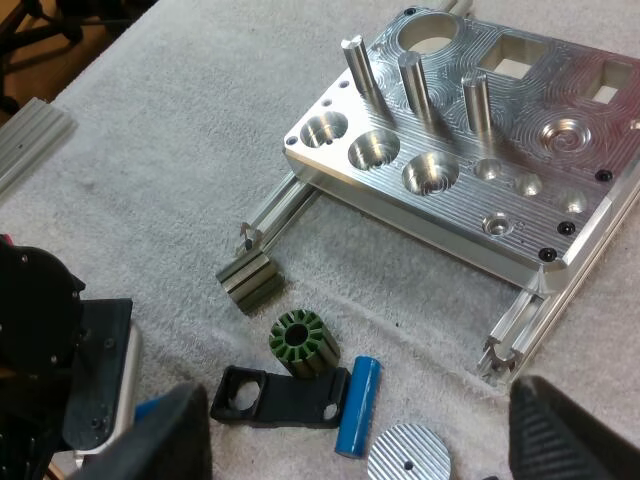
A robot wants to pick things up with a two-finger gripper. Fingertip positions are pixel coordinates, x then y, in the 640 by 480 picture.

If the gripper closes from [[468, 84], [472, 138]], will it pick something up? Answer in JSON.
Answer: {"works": true}

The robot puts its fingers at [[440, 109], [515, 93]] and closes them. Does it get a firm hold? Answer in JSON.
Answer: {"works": true}

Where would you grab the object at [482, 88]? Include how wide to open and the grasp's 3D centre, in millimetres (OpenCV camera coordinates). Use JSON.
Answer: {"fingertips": [[451, 116], [505, 102]], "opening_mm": 38, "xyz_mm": [107, -100, 435]}

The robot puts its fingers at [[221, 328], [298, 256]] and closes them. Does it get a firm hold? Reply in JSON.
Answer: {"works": true}

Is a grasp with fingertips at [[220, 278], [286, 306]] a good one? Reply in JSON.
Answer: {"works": true}

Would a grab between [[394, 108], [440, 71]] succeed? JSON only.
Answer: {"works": true}

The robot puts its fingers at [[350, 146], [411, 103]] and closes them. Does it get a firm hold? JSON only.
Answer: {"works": false, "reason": "finger_hits_object"}

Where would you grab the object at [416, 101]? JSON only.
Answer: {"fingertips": [[391, 96], [441, 81]]}

